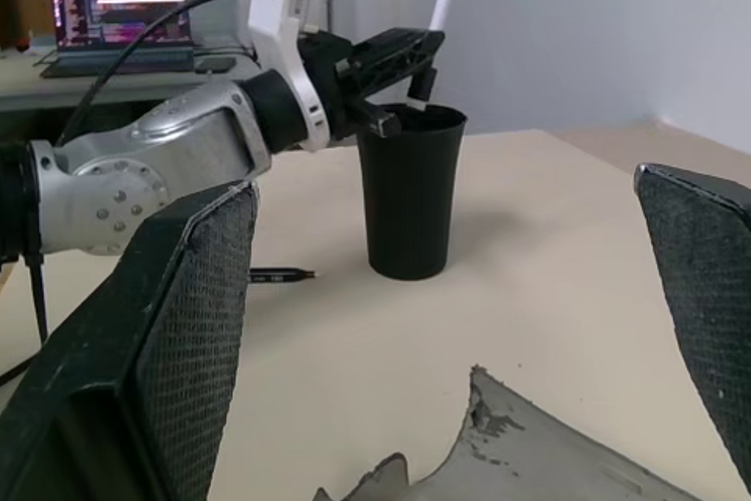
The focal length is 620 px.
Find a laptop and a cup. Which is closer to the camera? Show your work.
Laptop: at (86, 30), depth: about 151.0 cm
Cup: at (419, 181), depth: about 40.7 cm
Compare the depths: 40.7 < 151.0
Answer: cup
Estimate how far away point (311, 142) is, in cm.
36.4
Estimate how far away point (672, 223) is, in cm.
8.9
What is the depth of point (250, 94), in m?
0.35
